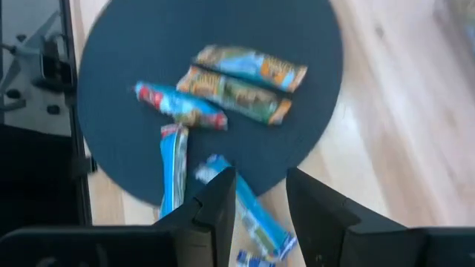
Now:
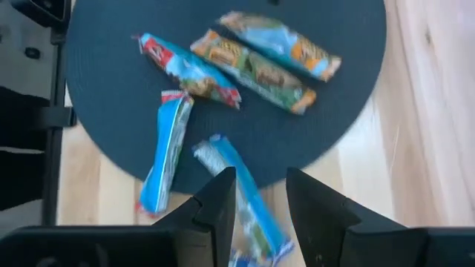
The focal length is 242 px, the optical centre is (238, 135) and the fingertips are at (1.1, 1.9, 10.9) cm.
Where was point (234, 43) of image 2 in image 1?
[212, 74]
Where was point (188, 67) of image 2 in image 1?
[177, 103]
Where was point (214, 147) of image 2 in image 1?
[212, 166]
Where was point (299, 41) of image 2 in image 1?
[265, 62]
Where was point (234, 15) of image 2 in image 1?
[207, 52]
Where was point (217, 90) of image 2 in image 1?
[204, 117]
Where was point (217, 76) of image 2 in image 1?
[202, 106]
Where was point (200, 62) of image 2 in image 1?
[186, 97]
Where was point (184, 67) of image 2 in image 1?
[174, 104]
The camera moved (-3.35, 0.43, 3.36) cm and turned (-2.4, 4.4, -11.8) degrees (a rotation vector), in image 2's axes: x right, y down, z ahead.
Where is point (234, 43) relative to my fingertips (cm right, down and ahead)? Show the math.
Same point in image 1: (212, 74)
Lens distortion: small
With the camera's turn undone = (212, 74) rotated by (2.4, -4.4, 11.8) degrees = (207, 56)
Shift in x = 207 − 234 = -27 px
Pixels from centre = 207 − 238 = -31 px
Depth = (focal length × move right − pixels from centre × move ahead) ÷ shift = (242 × (-3.35) − (-31) × 3.36) ÷ (-27) = (-810.7 − (-104.16)) ÷ (-27) = -706.54 ÷ (-27) = 26.2 cm
Right of the camera = (x − centre x) × depth ÷ focal length = (234 − 238) × 26.2 ÷ 242 = -0.4 cm
Down from the camera = (y − centre y) × depth ÷ focal length = (43 − 135) × 26.2 ÷ 242 = -10.0 cm
From the fingertips = (right, down, depth) − fingertips = (-0.4, -10.0, 26.2) − (1.1, 1.9, 10.9) = (-1.5, -11.9, 15.3) cm
Would the fingertips close on that exact spot? no
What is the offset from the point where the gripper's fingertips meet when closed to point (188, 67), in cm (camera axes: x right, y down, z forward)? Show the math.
Same point in image 1: (177, 103)
Lens distortion: small
With the camera's turn undone = (177, 103) rotated by (2.4, -4.4, 11.8) degrees = (166, 78)
Shift in x = 166 − 188 = -22 px
Pixels from centre = 166 − 238 = -72 px
Depth = (focal length × move right − pixels from centre × move ahead) ÷ shift = (242 × (-3.35) − (-72) × 3.36) ÷ (-22) = (-810.7 − (-241.92)) ÷ (-22) = -568.78 ÷ (-22) = 25.9 cm
Right of the camera = (x − centre x) × depth ÷ focal length = (188 − 238) × 25.9 ÷ 242 = -5.4 cm
Down from the camera = (y − centre y) × depth ÷ focal length = (67 − 135) × 25.9 ÷ 242 = -7.3 cm
From the fingertips = (right, down, depth) − fingertips = (-5.4, -7.3, 25.9) − (1.1, 1.9, 10.9) = (-6.5, -9.2, 15.0) cm
Would the fingertips close on that exact spot? no
